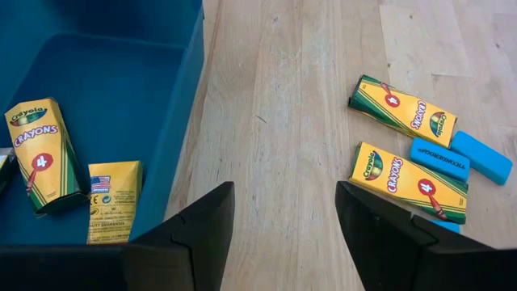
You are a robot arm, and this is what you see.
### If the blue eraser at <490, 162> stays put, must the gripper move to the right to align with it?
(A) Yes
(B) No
(A) Yes

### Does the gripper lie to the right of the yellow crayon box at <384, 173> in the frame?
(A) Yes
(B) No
(B) No

